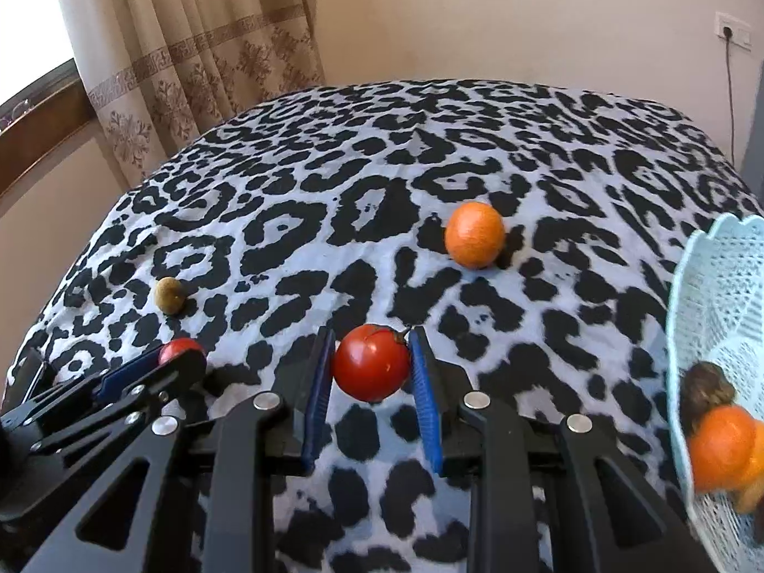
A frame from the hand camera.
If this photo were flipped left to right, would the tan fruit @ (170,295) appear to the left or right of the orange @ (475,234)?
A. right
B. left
A.
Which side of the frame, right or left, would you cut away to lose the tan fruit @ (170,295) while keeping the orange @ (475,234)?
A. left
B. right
A.
